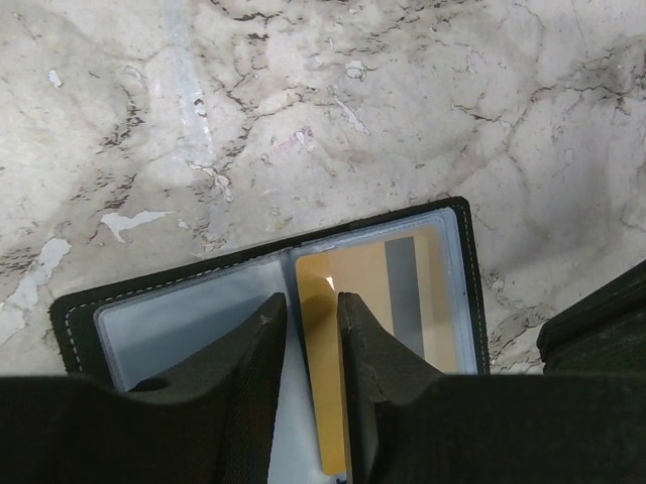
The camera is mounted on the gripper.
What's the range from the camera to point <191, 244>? 14.5 centimetres.
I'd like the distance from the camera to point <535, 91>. 20.9 centimetres.
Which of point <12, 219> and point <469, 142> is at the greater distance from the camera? Point <469, 142>.
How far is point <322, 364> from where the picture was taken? 16.2 centimetres.
